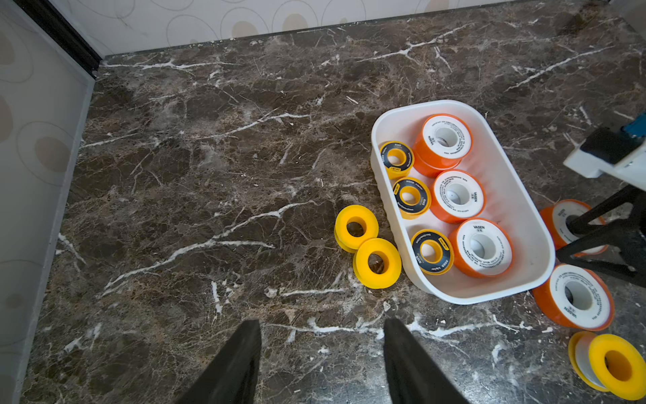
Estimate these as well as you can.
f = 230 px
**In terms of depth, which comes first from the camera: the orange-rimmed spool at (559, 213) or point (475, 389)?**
Point (475, 389).

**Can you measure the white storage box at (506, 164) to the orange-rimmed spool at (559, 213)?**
0.109 m.

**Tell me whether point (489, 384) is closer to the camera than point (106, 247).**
Yep.

